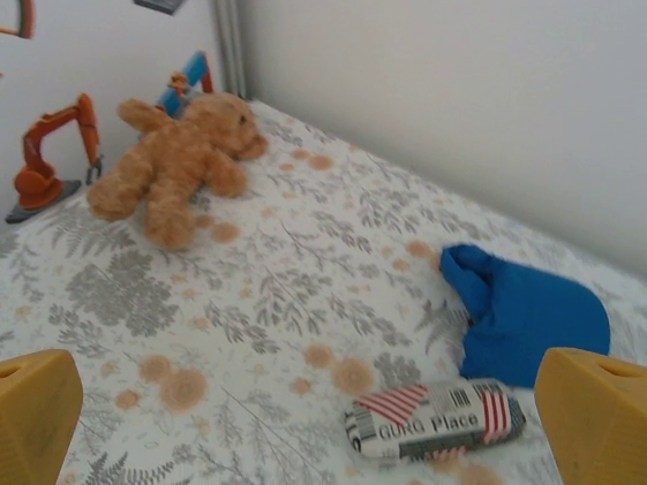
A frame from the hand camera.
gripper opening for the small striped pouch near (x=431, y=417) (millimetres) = 63
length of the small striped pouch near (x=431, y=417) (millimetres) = 162
